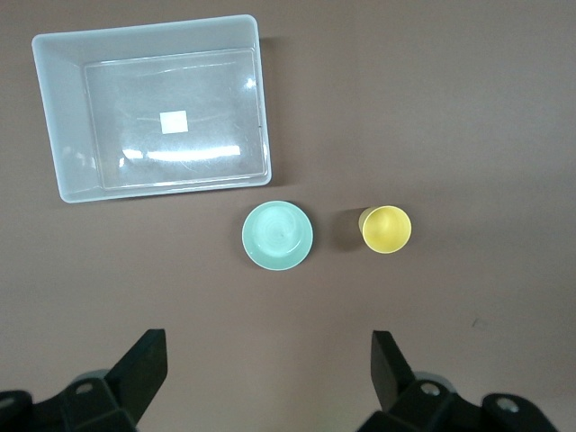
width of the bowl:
12.5 centimeters
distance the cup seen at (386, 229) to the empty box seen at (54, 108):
56.1 centimeters
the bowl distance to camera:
62.9 centimeters
